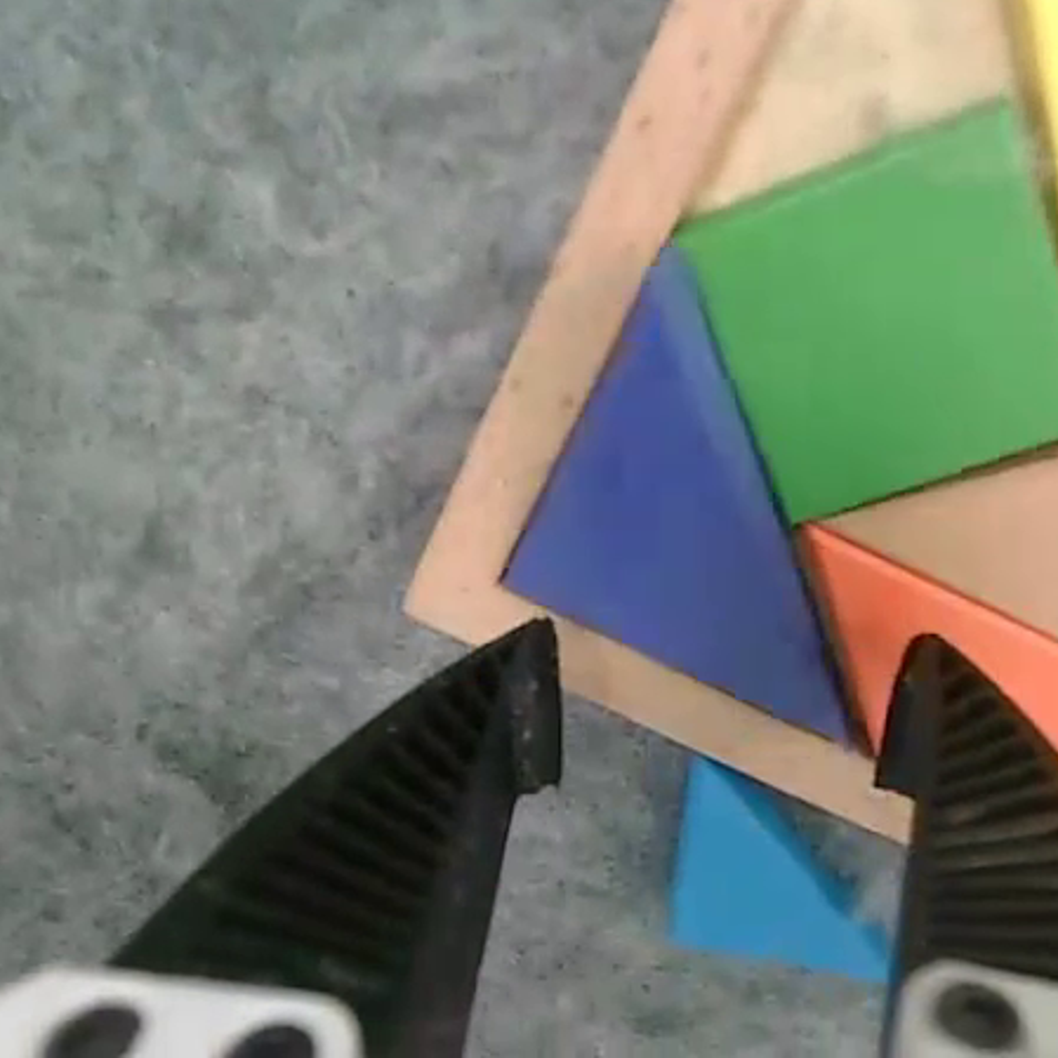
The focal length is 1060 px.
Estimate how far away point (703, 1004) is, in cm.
18.0
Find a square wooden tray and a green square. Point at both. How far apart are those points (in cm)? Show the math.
Square wooden tray: at (576, 375), depth ≈ 12.4 cm
Green square: at (891, 314), depth ≈ 11.7 cm
Offset across the image ≈ 3.6 cm
Depth offset = 12.4 - 11.7 = 0.7 cm
Distance = sqrt(offset across the image^2 + depth offset^2) = sqrt(3.6^2 + 0.7^2) = 3.7 cm
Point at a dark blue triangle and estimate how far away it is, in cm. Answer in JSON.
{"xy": [656, 505], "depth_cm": 13.0}
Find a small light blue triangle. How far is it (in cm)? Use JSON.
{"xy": [762, 880], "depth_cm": 15.7}
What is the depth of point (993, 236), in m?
0.112
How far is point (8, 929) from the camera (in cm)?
18.6
